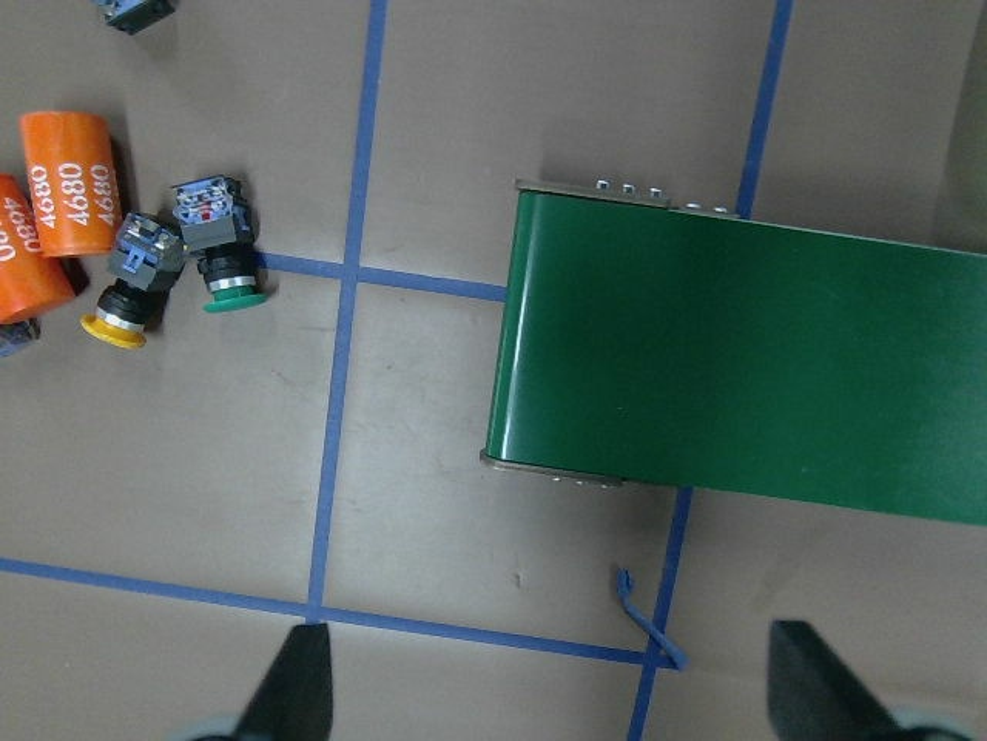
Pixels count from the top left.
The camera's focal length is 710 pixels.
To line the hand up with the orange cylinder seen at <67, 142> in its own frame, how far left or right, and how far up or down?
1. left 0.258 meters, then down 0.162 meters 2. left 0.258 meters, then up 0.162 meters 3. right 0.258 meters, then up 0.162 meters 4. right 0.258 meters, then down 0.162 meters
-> 2.
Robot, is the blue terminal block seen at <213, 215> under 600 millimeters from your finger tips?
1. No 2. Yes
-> 2.
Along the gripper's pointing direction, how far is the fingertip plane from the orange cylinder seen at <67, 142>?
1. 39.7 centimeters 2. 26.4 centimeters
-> 2.
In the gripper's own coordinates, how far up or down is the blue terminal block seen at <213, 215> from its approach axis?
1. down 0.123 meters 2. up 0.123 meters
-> 2.
